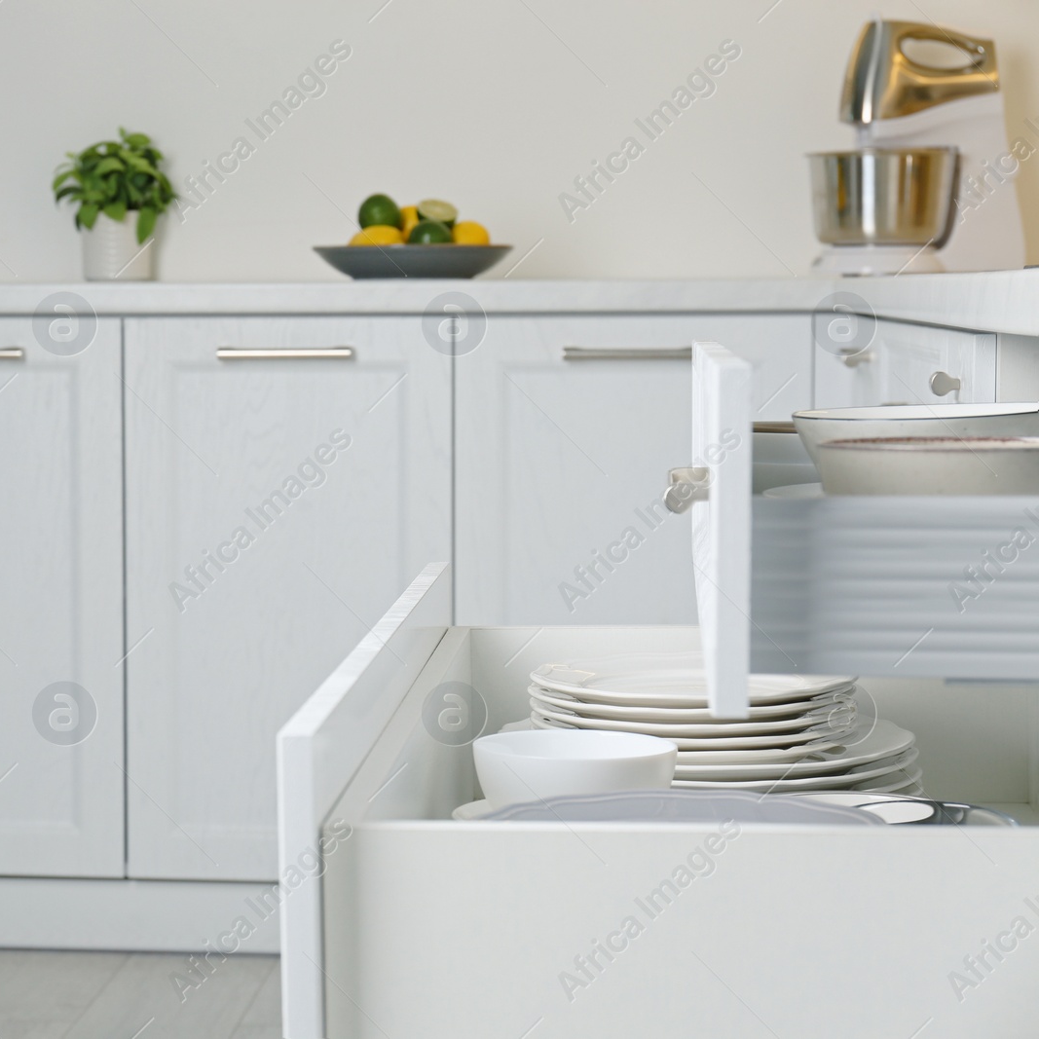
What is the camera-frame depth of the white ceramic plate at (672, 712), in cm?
322.3
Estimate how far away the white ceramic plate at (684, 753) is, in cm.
318.4
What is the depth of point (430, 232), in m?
5.42
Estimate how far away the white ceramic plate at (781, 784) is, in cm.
316.8
